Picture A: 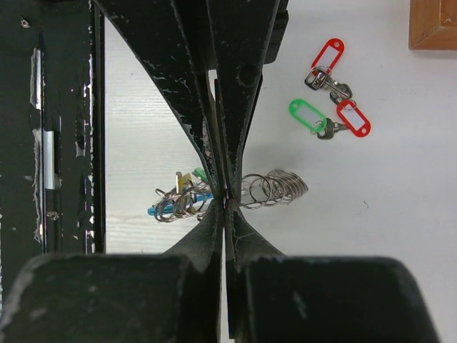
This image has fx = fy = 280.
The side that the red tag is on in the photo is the right.
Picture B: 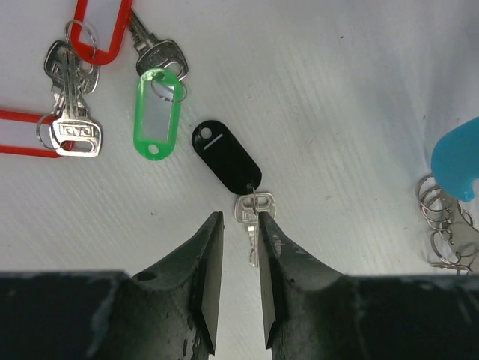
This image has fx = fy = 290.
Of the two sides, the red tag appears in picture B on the left.
